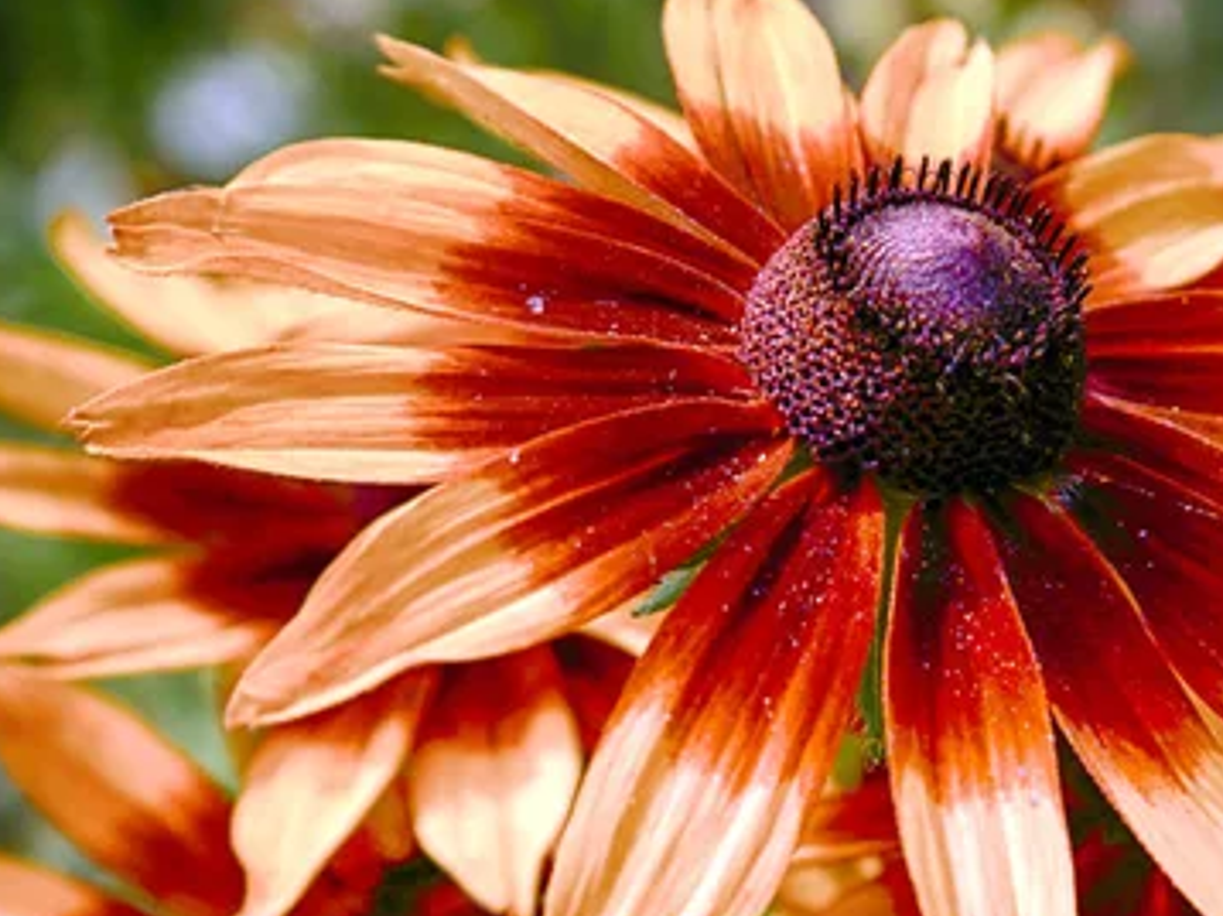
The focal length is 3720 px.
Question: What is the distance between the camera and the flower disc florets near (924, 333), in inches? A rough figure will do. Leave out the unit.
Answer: 8

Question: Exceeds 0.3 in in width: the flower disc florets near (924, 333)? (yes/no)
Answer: Yes.

